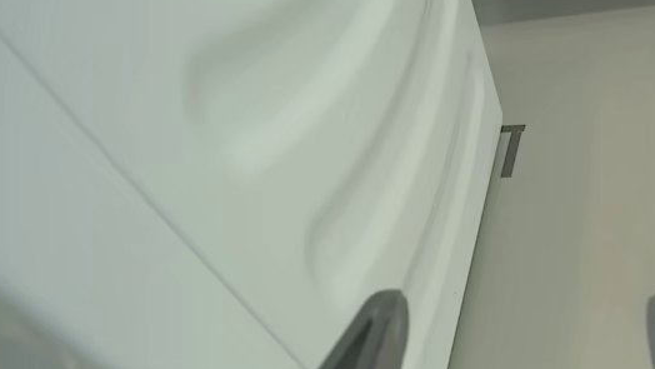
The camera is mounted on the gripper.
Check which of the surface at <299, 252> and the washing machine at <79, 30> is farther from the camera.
The surface at <299, 252>.
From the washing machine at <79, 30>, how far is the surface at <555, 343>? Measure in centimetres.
36.9 cm.
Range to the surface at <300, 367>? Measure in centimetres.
29.1 cm.
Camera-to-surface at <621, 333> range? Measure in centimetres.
42.0 cm.
